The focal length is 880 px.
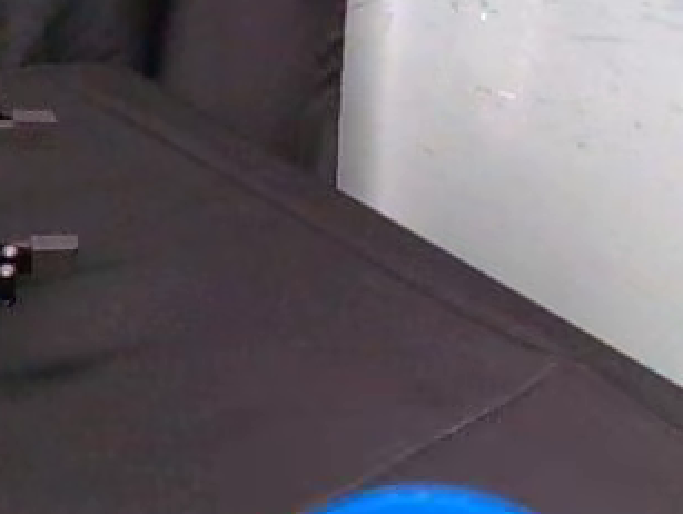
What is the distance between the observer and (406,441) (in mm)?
400

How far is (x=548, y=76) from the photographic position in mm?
801

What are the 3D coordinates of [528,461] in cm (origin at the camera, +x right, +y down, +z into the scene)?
(8.6, 9.4, 39.4)

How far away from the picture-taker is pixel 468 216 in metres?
0.92

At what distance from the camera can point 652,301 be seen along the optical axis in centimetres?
76.3

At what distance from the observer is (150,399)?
1.361 ft

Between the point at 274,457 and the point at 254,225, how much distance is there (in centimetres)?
22.7

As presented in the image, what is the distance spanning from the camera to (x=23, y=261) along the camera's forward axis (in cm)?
35.0

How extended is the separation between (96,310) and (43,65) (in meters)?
0.42

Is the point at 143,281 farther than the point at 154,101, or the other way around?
the point at 154,101

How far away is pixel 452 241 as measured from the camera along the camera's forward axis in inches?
37.43

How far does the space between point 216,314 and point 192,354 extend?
39 millimetres

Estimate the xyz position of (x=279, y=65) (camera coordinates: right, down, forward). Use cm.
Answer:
(-6.0, -18.3, 87.4)

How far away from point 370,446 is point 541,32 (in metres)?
0.52

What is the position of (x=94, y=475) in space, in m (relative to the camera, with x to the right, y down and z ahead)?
(-0.104, 0.092, 0.366)

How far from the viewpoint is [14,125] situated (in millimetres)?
400

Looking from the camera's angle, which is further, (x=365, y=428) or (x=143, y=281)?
(x=143, y=281)

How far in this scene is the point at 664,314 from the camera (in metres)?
0.76

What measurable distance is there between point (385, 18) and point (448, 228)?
230mm

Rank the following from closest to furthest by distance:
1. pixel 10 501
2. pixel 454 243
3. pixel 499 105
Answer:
1. pixel 10 501
2. pixel 499 105
3. pixel 454 243

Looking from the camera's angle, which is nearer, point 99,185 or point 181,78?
point 99,185

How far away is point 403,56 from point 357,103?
0.322ft

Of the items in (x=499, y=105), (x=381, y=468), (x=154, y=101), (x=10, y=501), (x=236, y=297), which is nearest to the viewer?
(x=10, y=501)
